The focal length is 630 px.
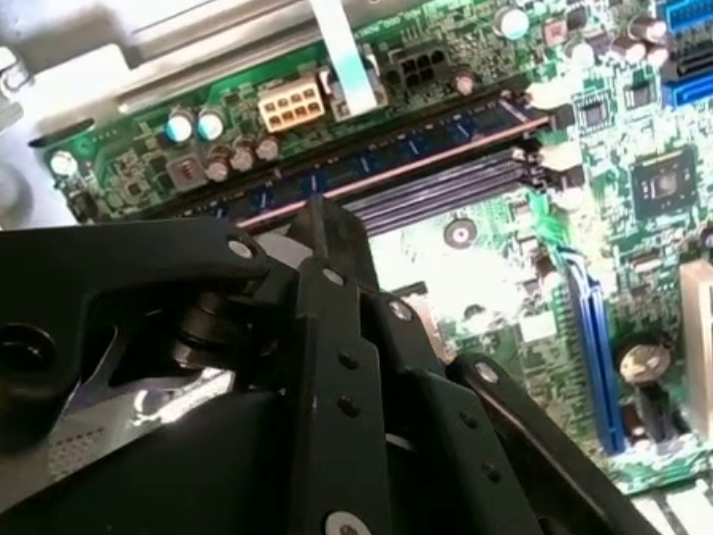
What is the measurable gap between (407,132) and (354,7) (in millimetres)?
43

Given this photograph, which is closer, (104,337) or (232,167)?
(104,337)

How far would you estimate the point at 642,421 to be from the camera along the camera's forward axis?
0.907 ft

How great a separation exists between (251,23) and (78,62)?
0.185 feet

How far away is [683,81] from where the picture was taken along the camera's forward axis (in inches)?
8.04

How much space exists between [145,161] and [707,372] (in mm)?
225

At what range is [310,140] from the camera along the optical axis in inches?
8.04

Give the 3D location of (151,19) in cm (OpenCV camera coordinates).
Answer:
(-6.6, -8.0, 19.6)

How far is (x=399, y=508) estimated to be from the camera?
80 millimetres

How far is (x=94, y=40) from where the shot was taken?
19.6 cm

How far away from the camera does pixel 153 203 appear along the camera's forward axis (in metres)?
0.211

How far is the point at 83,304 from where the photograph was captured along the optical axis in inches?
3.02

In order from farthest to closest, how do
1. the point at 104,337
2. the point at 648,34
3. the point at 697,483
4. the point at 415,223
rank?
the point at 697,483 > the point at 415,223 > the point at 648,34 > the point at 104,337

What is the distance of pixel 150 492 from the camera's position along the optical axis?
64mm

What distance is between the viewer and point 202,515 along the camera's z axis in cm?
6.5

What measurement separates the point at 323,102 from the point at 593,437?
0.195 metres

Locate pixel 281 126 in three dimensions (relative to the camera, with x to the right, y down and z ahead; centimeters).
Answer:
(-2.3, -4.3, 19.0)

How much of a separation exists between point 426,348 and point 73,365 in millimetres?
67

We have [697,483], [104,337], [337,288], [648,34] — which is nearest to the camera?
[104,337]

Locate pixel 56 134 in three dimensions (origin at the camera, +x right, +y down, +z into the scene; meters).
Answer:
(-0.101, -0.045, 0.202)

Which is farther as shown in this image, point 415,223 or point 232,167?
point 415,223

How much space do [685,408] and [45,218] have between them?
0.901ft

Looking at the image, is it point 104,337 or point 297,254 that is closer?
point 104,337
